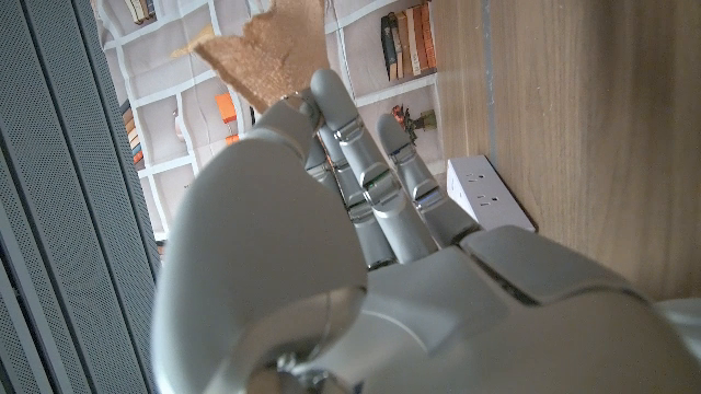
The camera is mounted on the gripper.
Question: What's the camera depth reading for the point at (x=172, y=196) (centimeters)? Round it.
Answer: 70

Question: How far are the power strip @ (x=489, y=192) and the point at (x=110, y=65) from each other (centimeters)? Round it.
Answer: 97

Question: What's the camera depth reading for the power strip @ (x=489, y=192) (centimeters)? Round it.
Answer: 28

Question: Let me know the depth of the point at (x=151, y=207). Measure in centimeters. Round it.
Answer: 71

